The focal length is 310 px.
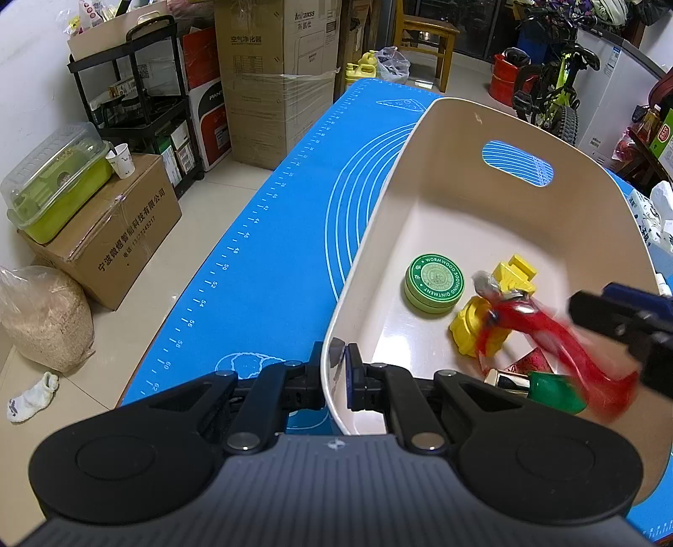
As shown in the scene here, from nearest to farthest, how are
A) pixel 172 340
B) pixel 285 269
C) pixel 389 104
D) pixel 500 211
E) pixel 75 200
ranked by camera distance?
pixel 172 340 < pixel 285 269 < pixel 500 211 < pixel 389 104 < pixel 75 200

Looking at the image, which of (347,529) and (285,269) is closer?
(347,529)

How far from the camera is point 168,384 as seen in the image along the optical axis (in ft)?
0.66

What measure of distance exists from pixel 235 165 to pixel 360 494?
3.892 feet

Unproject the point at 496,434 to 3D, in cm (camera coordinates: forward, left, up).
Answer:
(5.7, -3.5, -3.5)

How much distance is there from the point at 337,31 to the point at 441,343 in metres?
1.16

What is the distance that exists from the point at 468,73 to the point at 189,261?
2.45m

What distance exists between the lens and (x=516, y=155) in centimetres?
41.9

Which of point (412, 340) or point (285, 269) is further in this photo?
point (285, 269)

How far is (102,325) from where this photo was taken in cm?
68.2

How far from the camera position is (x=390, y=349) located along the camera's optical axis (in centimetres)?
23.1

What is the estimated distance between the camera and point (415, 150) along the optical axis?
215mm

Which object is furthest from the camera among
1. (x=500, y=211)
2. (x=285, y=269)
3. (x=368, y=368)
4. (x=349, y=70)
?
(x=349, y=70)

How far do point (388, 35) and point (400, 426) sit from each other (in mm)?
2075

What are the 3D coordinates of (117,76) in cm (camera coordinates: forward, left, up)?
(70.8, 75.7, 68.0)

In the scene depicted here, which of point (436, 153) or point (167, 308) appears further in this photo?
point (167, 308)

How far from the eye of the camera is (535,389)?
0.485ft

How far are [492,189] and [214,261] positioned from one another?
0.29m

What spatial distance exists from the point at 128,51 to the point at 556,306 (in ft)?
3.13

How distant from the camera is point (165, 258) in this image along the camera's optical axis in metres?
0.82

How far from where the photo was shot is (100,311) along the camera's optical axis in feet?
2.31

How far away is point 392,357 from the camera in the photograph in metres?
0.23

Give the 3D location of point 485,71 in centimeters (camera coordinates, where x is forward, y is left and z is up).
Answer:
(209.0, -128.0, 176.9)
